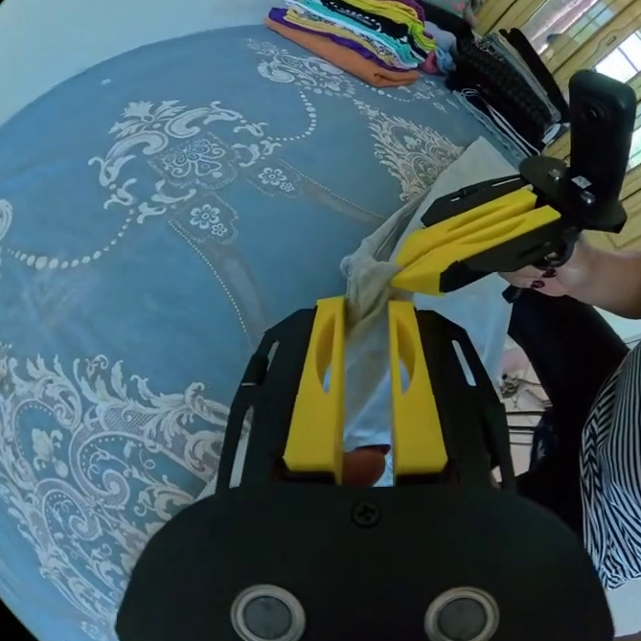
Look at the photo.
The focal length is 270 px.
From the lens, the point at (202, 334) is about 36cm away.
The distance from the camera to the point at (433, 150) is 65cm.
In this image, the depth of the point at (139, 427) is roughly 30cm.
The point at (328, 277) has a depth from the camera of 43cm.
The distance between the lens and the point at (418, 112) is 70cm.
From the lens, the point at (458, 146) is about 71cm away.
